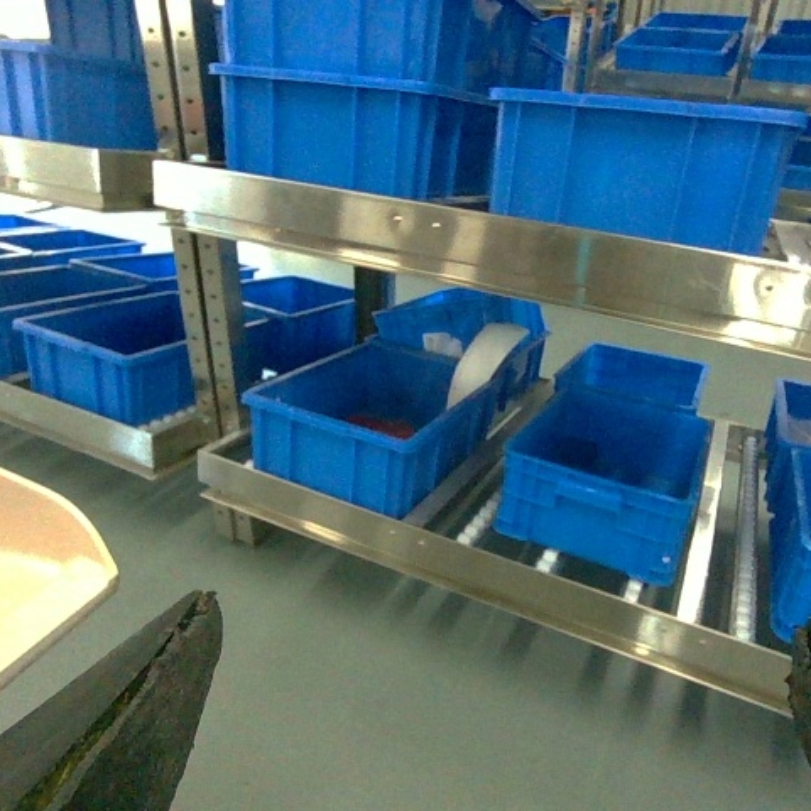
- width of the blue crate near column 717, row 159: 15 centimeters
- longest side of the blue crate near column 717, row 159: 33 centimeters
- distance from camera to the blue crate near column 717, row 159: 75 centimeters
